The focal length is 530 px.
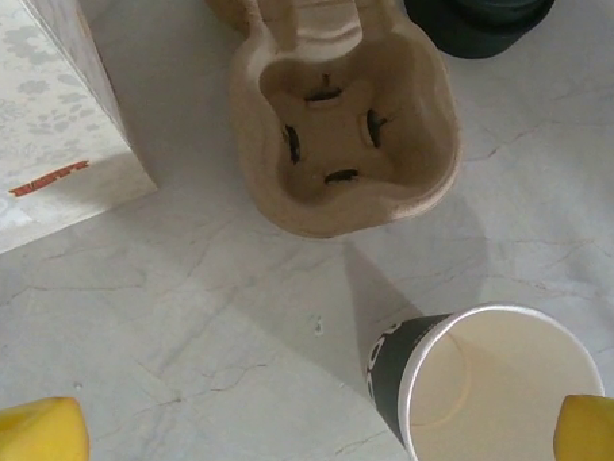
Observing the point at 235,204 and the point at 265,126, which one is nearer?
the point at 265,126

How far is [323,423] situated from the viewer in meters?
0.308

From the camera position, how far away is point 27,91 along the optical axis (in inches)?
5.69

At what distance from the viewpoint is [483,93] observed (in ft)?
1.138

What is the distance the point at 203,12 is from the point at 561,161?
0.251 m

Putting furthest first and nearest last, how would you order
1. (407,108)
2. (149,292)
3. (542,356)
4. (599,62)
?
(599,62) > (149,292) > (407,108) > (542,356)

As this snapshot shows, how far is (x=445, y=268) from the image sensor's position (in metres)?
0.329

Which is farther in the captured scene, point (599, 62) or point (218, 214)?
point (599, 62)

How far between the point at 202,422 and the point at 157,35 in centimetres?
22.8

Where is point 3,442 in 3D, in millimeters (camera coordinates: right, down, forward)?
(-42, 30, 74)

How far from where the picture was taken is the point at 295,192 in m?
0.274

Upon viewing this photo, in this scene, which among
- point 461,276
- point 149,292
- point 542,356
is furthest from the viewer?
point 461,276

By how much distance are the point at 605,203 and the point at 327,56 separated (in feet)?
0.724

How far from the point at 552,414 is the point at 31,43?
0.246 metres

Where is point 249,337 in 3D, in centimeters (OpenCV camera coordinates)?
(-3.3, 6.2, 30.8)

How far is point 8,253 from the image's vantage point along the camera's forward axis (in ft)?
0.963

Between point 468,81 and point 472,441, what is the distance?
0.221 meters

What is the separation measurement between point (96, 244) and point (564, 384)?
0.823 ft

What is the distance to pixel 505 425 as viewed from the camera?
0.882 feet

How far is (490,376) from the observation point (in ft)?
0.978

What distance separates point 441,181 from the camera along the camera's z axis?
10.02 inches

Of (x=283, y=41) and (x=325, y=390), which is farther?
(x=325, y=390)

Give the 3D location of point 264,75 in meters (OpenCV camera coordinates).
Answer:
(-0.021, -0.077, 0.264)
